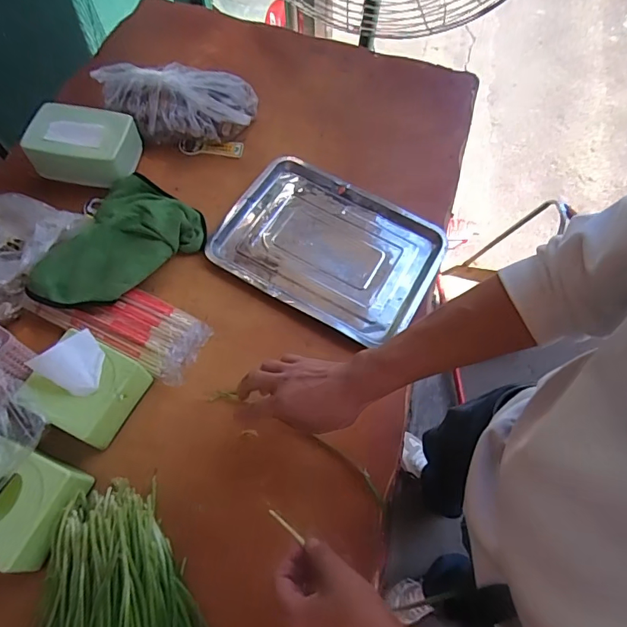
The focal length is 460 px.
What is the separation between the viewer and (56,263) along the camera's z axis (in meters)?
0.665

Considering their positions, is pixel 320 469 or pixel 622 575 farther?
pixel 320 469

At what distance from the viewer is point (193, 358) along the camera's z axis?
2.164 feet

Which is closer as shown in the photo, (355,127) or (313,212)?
(313,212)

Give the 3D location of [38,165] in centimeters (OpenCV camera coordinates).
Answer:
(-45.0, -24.2, 75.6)

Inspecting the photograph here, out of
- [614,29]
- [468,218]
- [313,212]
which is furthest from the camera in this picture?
[614,29]

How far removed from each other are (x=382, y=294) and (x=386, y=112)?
39.6 cm

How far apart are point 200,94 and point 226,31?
11.82 inches

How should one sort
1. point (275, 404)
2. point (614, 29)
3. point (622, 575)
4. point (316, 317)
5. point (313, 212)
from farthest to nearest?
point (614, 29) > point (313, 212) > point (316, 317) > point (275, 404) > point (622, 575)

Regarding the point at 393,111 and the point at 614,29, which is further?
the point at 614,29

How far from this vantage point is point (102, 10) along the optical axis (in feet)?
3.846

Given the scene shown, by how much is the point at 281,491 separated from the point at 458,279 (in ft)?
3.856

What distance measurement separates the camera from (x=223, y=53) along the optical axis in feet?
3.176

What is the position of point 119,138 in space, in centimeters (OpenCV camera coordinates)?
(-31.1, -28.2, 74.0)

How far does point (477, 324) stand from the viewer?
0.465m

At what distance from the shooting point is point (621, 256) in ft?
1.118

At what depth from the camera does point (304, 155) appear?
2.880 feet

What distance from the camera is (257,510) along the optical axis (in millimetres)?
582

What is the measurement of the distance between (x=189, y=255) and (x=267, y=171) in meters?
0.207

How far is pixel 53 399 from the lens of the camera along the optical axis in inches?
21.89

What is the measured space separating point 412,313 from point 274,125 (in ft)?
1.517

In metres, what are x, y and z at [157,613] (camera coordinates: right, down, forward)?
(-0.159, 0.304, 0.477)

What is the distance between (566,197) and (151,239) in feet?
5.552
